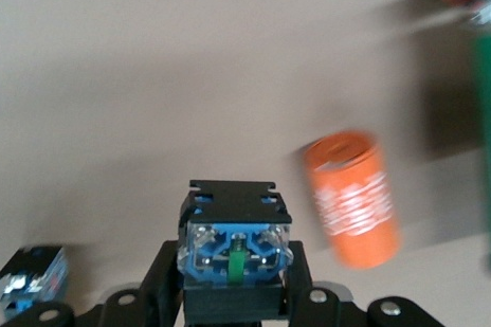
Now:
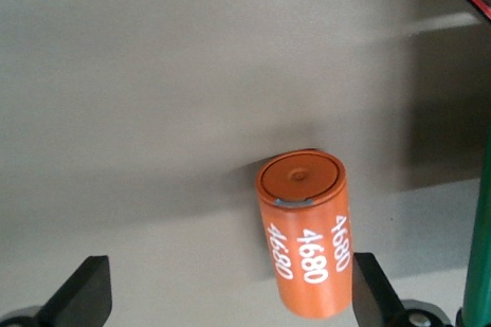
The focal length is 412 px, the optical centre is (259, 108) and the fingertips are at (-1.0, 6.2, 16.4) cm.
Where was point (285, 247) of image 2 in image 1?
[333, 205]
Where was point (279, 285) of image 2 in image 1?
[333, 243]
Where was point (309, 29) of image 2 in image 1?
[330, 39]
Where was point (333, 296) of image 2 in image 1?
[380, 245]
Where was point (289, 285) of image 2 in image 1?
[339, 239]
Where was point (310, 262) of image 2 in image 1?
[355, 215]
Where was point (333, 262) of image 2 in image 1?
[375, 214]
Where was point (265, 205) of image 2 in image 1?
[312, 175]
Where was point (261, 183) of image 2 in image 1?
[309, 158]
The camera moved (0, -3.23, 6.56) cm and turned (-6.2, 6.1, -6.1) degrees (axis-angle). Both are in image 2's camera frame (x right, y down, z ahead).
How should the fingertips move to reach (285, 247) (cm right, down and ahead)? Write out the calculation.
Match in image 1: (333, 205)
Lens distortion: small
Without the rotation = (333, 205) rotated by (6.2, -6.1, 6.1) degrees = (279, 163)
Shift in y = 163 − 247 = -84 px
Pixels from centre = 163 − 108 = 55 px
Depth = (focal length × move down − pixels from centre × move ahead) ÷ shift = (412 × (-3.23) − 55 × 6.56) ÷ (-84) = (-1330.76 − 360.8) ÷ (-84) = -1691.56 ÷ (-84) = 20.1 cm
Right of the camera = (x − centre x) × depth ÷ focal length = (285 − 259) × 20.1 ÷ 412 = 1.3 cm
Down from the camera = (y − centre y) × depth ÷ focal length = (247 − 108) × 20.1 ÷ 412 = 6.8 cm
From the fingertips = (right, down, depth) − fingertips = (1.3, 6.8, 20.1) − (-1.0, 6.2, 16.4) = (2.3, 0.6, 3.7) cm
If I closed now, would that point be between the fingertips? no
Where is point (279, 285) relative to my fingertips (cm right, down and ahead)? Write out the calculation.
Match in image 1: (333, 243)
Lens distortion: small
Without the rotation = (333, 243) rotated by (6.2, -6.1, 6.1) degrees = (275, 198)
Shift in y = 198 − 285 = -87 px
Pixels from centre = 198 − 108 = 90 px
Depth = (focal length × move down − pixels from centre × move ahead) ÷ shift = (412 × (-3.23) − 90 × 6.56) ÷ (-87) = (-1330.76 − 590.4) ÷ (-87) = -1921.16 ÷ (-87) = 22.1 cm
Right of the camera = (x − centre x) × depth ÷ focal length = (279 − 259) × 22.1 ÷ 412 = 1.1 cm
Down from the camera = (y − centre y) × depth ÷ focal length = (285 − 108) × 22.1 ÷ 412 = 9.5 cm
From the fingertips = (right, down, depth) − fingertips = (1.1, 9.5, 22.1) − (-1.0, 6.2, 16.4) = (2.1, 3.3, 5.7) cm
If I closed now, would that point be between the fingertips? no
